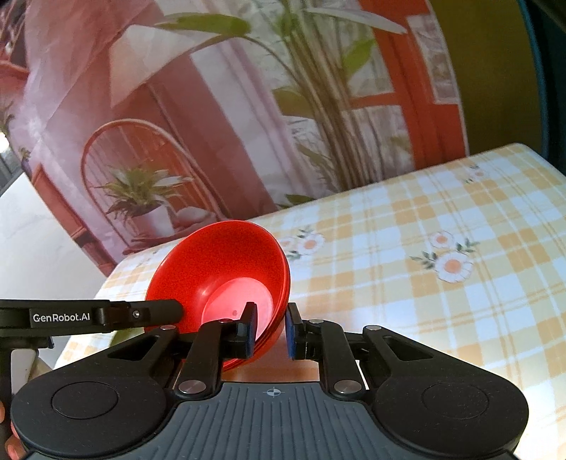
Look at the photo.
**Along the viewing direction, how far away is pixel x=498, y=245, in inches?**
roughly 7.6 in

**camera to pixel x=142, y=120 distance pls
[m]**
roughly 0.454 m

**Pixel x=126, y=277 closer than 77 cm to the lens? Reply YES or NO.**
YES

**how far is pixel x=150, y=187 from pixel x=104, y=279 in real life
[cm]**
roughly 70.6 cm

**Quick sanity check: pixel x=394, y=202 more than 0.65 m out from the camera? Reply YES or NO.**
NO

